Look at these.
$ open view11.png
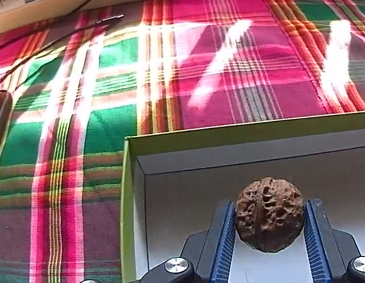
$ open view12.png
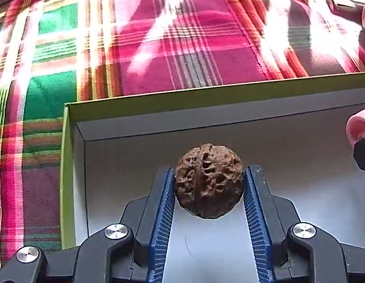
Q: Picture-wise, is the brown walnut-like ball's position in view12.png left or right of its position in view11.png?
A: left
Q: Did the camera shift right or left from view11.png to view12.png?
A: right
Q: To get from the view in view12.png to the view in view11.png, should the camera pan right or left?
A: left
